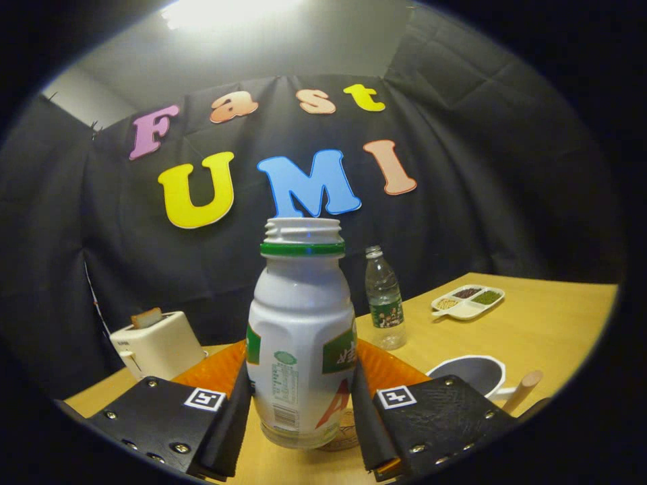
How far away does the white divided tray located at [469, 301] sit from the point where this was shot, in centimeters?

41.6 cm

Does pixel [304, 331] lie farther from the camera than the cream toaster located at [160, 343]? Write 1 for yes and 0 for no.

0

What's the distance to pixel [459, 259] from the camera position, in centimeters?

87.5 cm

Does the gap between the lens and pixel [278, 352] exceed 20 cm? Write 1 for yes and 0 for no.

0

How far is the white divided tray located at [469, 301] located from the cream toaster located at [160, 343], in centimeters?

65.8 cm

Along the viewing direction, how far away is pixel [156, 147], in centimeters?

68.4 cm

